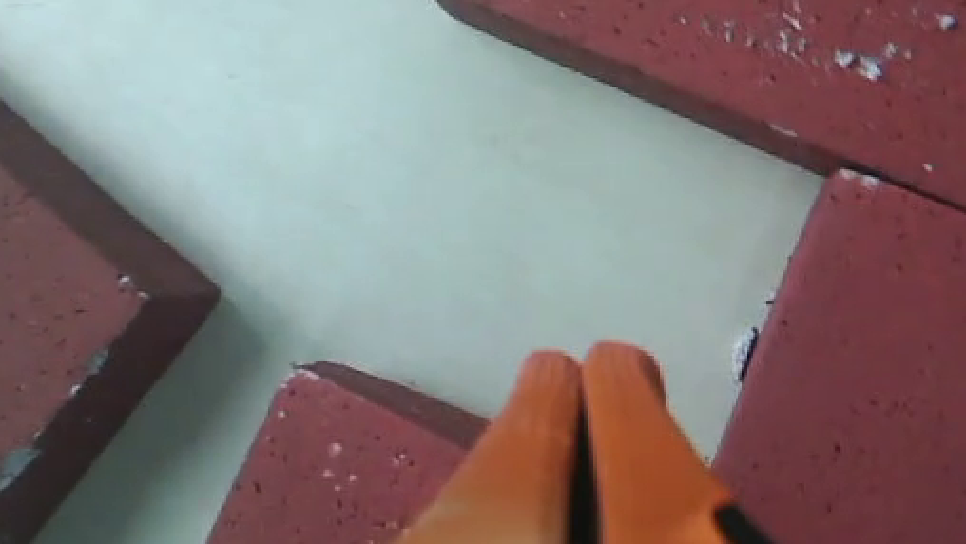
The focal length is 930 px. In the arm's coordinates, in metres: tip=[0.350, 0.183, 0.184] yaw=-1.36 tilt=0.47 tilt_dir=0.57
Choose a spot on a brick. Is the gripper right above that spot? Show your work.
Brick: at (963, 436)
Going straight down, the gripper lands at: (681, 313)
Offset right in the image ≈ 0.080 m
Offset up in the image ≈ -0.028 m
Image right, in the arm's axes = (cos(yaw), sin(yaw)) = (cos(-1.36), sin(-1.36)) = (0.209, -0.978)
Image up, in the arm's axes = (-sin(yaw), cos(yaw)) = (0.978, 0.209)
Move = offset right × image right + offset up × image up = 0.080 × (0.209, -0.978) + (-0.028) × (0.978, 0.209) = (-0.011, -0.084) m
Goal = tip + move = (0.350, 0.183) + (-0.011, -0.084) = (0.339, 0.099) m
Length of the move = √((-0.011)² + (-0.084)²) = 0.085 m
Lined up (within 0.02 m)? 0.085 ≥ 0.02, so no
